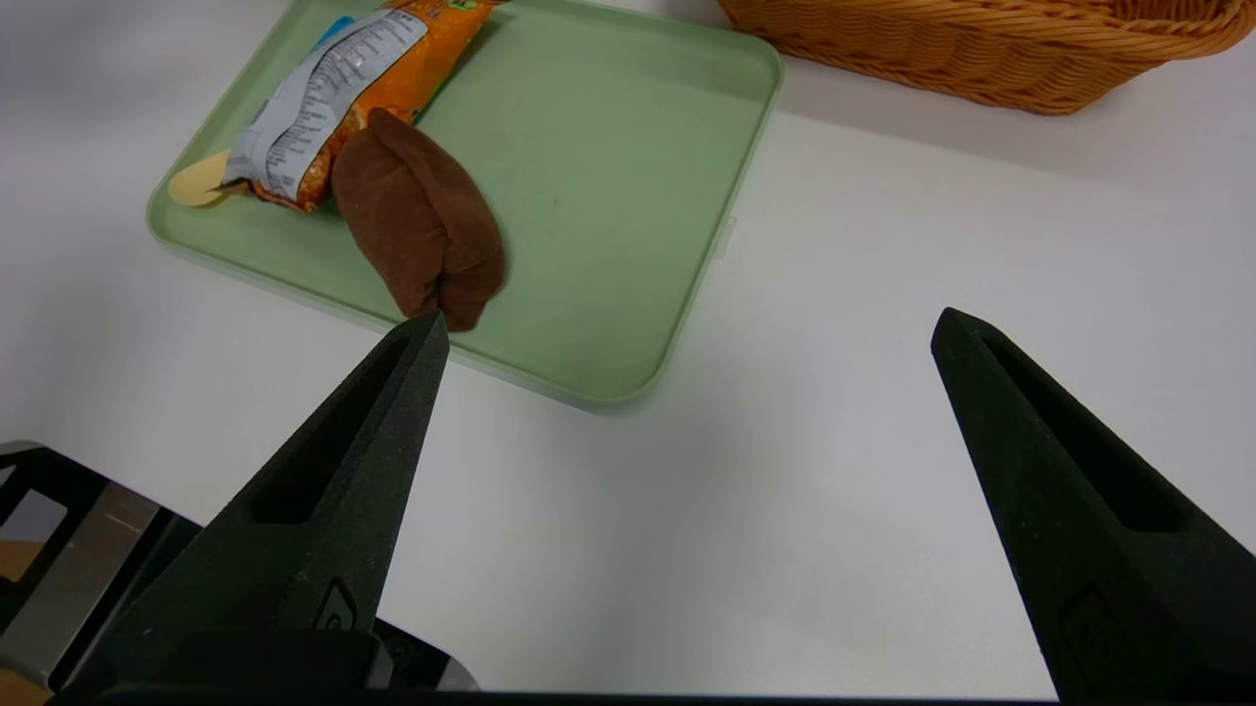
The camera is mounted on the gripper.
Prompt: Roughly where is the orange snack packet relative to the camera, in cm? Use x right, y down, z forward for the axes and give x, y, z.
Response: (-15.4, -18.6, 39.5)

